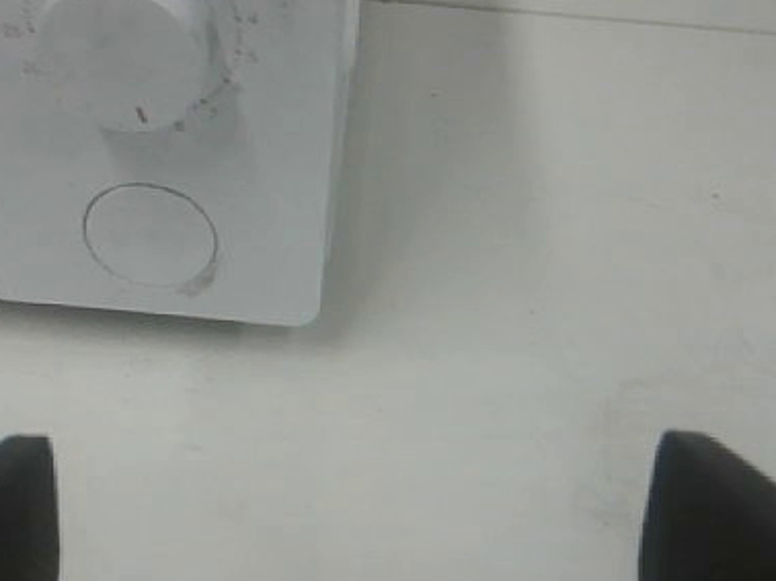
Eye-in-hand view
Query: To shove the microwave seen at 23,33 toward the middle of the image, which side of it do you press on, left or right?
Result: Left.
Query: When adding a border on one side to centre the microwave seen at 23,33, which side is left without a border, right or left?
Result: Right.
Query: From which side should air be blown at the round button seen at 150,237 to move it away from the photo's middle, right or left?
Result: Right.
